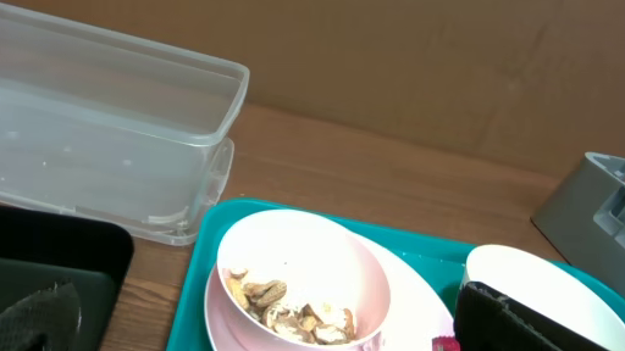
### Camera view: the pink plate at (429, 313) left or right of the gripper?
right

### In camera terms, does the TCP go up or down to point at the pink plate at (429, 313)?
down

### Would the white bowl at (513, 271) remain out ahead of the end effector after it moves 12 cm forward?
yes

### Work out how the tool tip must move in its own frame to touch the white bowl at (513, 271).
right 21.7 cm / down 17.2 cm / forward 19.8 cm

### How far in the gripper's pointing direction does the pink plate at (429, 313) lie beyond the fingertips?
15.1 cm

